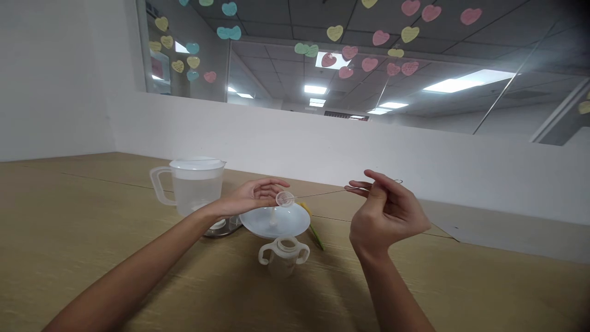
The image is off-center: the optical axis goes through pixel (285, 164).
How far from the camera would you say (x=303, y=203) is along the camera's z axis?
0.523m

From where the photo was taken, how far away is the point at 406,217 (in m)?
0.148

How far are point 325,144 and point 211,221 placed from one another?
867 mm

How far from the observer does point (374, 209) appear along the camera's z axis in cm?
15.8

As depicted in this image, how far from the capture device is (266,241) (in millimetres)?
385

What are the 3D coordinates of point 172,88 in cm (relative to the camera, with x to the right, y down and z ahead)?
(-133.9, -120.7, 174.6)

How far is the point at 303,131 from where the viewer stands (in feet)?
3.135

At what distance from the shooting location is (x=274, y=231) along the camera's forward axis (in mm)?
405

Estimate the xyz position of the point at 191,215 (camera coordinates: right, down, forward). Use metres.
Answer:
(-0.140, 0.099, 0.220)

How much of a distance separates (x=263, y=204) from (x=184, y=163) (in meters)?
0.294

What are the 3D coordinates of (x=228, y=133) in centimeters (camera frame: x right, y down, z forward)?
(-35.2, -26.1, 91.3)

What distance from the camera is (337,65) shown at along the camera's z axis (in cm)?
249.7

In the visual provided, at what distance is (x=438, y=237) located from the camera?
515mm

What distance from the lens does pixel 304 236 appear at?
418mm
